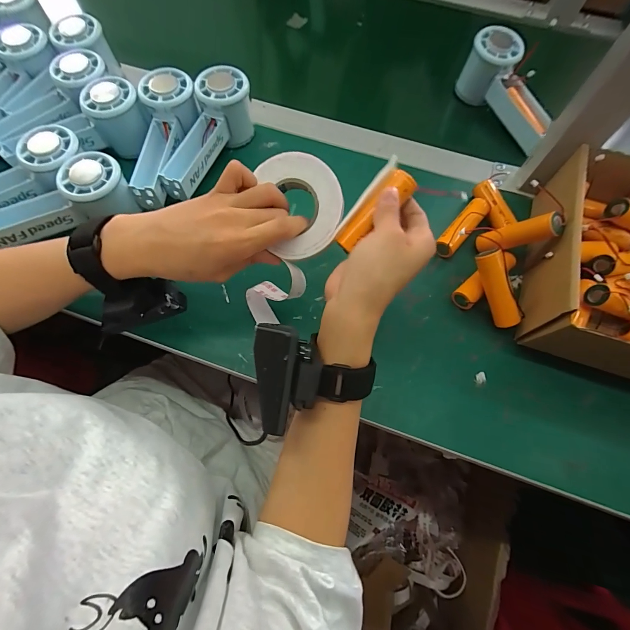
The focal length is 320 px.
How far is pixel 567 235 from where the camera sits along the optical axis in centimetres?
28.3

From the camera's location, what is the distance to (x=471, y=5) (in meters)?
0.542

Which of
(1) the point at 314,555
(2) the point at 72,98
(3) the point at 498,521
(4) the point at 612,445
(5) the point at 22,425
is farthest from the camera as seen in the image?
(3) the point at 498,521

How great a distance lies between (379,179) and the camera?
0.251m

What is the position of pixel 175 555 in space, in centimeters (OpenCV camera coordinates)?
(-7.5, 12.9, 16.5)

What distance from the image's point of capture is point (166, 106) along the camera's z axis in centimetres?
35.2

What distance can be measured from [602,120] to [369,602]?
79.4 centimetres

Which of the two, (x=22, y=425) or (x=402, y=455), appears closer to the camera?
(x=22, y=425)

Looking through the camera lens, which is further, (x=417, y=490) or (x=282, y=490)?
(x=417, y=490)

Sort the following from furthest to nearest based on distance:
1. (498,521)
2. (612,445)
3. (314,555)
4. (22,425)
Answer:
1. (498,521)
2. (612,445)
3. (314,555)
4. (22,425)

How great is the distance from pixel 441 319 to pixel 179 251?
0.243 meters

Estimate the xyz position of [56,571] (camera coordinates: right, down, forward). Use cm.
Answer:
(-12.0, 12.0, 14.2)

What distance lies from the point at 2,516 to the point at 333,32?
95.9 cm

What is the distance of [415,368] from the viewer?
302 mm

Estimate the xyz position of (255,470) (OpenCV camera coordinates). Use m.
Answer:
(-0.075, 0.198, 0.397)

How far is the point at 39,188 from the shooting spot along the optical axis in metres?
0.332

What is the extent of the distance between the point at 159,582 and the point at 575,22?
79.9 centimetres

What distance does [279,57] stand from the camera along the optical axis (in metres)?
0.866

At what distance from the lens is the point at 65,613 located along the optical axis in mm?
131

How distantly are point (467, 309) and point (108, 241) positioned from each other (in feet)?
1.039

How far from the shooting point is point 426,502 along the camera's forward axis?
0.707 meters

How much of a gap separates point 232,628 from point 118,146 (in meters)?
0.450

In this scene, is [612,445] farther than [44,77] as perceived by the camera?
No
